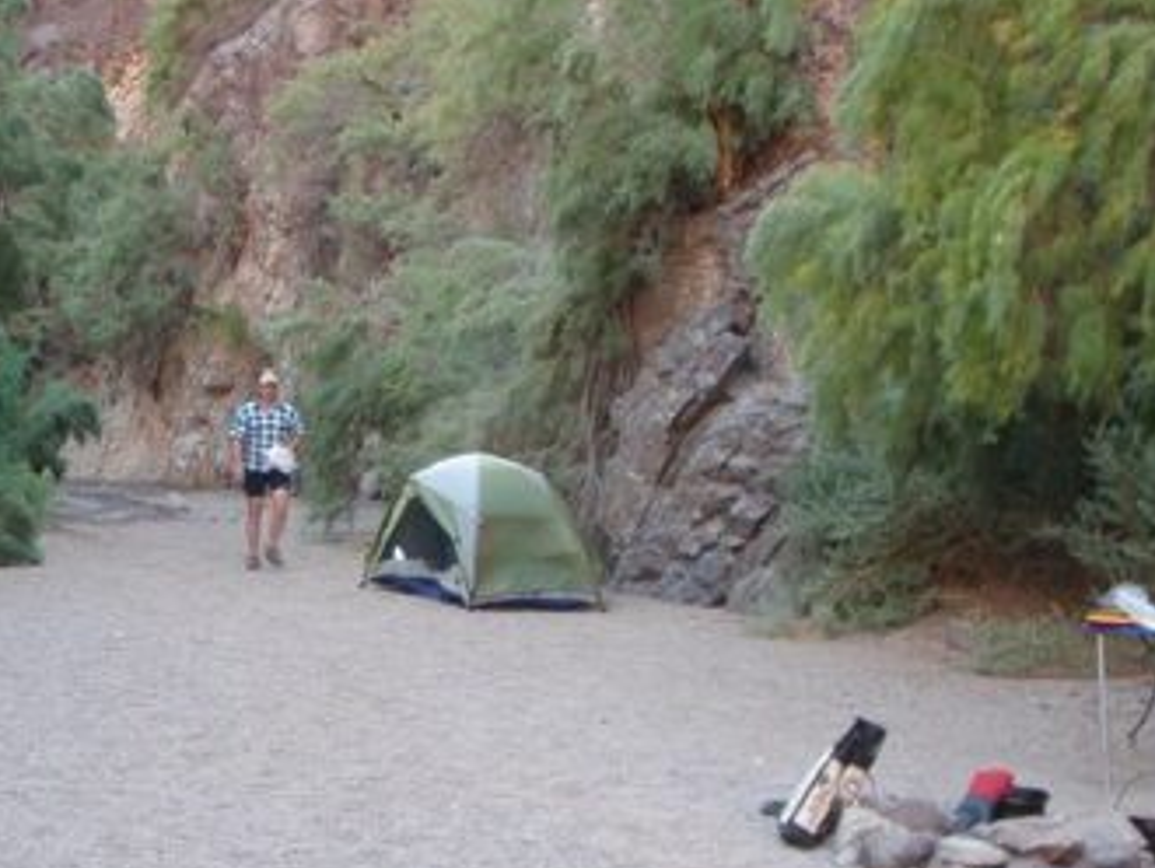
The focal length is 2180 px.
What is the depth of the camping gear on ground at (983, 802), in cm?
848.4
